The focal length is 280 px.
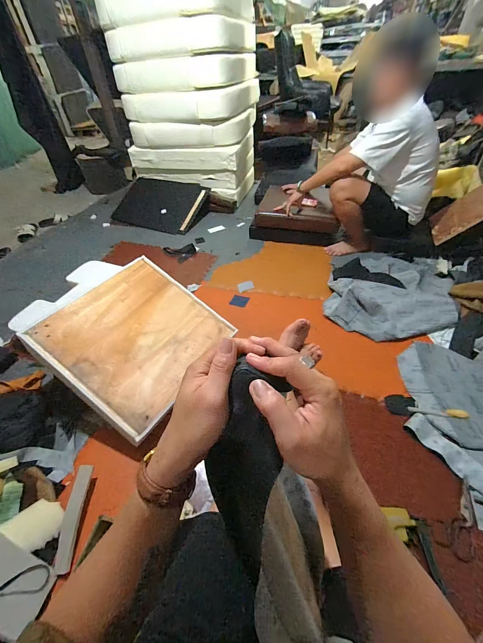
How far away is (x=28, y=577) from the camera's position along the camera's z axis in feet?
2.04

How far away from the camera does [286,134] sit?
7.810ft

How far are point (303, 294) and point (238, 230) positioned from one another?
0.73 m

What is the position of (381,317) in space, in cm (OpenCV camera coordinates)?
(57.8, -1.4, 118.9)

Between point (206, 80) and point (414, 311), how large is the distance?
190.6 cm

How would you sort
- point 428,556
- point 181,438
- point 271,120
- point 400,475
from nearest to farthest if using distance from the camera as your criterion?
point 181,438 < point 428,556 < point 400,475 < point 271,120

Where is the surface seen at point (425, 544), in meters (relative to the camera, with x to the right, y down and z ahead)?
(0.446, 0.547, 0.703)

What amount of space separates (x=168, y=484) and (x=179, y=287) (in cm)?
93.6

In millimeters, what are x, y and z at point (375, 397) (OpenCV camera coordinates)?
(460, 263, 986)

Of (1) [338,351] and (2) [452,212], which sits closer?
(1) [338,351]

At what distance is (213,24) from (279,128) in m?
0.91

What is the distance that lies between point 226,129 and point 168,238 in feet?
2.81

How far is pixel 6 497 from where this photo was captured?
728 mm

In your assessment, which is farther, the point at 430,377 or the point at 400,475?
the point at 430,377

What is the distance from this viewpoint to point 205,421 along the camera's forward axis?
27.0 cm

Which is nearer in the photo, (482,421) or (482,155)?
(482,421)

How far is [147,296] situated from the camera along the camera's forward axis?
108.5 cm

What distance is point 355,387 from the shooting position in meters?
1.03

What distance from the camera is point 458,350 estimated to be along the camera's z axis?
114.6 centimetres

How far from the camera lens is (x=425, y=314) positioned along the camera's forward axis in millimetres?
1196

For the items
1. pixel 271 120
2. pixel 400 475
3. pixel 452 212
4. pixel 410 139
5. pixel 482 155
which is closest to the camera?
pixel 400 475

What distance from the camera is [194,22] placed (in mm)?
1613

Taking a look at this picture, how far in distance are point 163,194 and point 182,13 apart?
98.9cm
